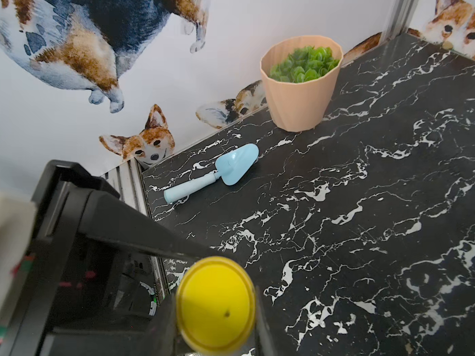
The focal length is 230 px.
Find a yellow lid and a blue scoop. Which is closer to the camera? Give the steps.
Yellow lid: at (215, 295), depth ≈ 8.7 cm
Blue scoop: at (236, 161), depth ≈ 43.8 cm
Depths: 8.7 < 43.8
Closer: yellow lid
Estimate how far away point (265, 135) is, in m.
0.474
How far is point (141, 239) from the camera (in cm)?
10.7
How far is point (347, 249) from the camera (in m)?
0.323
